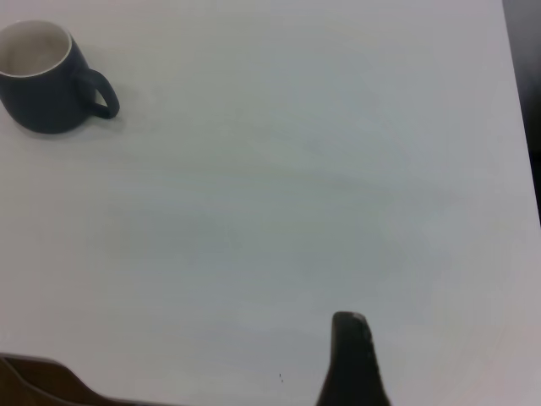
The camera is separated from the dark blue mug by 49.3 cm.
